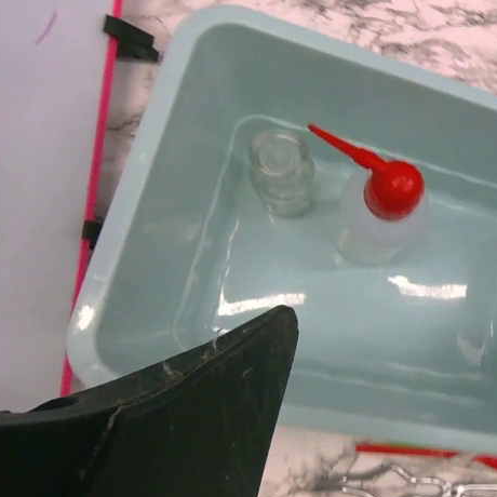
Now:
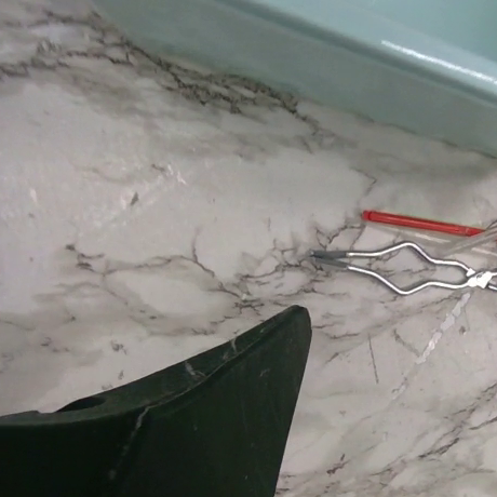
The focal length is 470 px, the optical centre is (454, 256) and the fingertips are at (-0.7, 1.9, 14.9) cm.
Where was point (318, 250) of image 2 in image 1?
[321, 475]
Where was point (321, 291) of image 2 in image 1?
out of view
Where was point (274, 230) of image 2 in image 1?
[290, 461]
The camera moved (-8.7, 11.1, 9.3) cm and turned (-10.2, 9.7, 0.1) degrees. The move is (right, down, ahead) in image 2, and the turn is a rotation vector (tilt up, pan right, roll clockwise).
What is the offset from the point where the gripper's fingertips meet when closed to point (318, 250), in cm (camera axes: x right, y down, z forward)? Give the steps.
In image 1: (321, 475)
Lens distortion: small
With the camera's turn undone = (321, 475) rotated by (10.2, -9.7, -0.1) degrees = (242, 390)
Parallax in y = 390 − 250 = 140 px
Pixels from centre = 390 − 256 = 134 px
Depth = (focal length × move down − pixels from centre × move ahead) / parallax = (470 × 11.1 − 134 × 9.3) / 140 = (5217 − 1246.2) / 140 = 3970.8 / 140 = 28.4 cm
Right of the camera = (x − centre x) × depth / focal length = (318 − 454) × 28.4 / 470 = -8.2 cm
Down from the camera = (y − centre y) × depth / focal length = (250 − 256) × 28.4 / 470 = -0.4 cm
Offset = (right, down, depth) − fingertips = (-8.2, -0.4, 28.4) − (-0.7, 1.9, 14.9) = (-7.5, -2.3, 13.5) cm
Would closing now pinch that exact spot? no
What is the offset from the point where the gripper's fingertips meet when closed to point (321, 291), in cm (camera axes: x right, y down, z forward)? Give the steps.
In image 1: out of view, so can't triangulate
Depth by eye ≈ 27.8 cm
Right of the camera = (x − centre x) × depth / focal length = (321 − 454) × 27.8 / 470 = -7.9 cm
Down from the camera = (y − centre y) × depth / focal length = (291 − 256) × 27.8 / 470 = 2.1 cm
Offset = (right, down, depth) − fingertips = (-7.9, 2.1, 27.8) − (-0.7, 1.9, 14.9) = (-7.2, 0.2, 12.9) cm
Would closing now pinch that exact spot? no
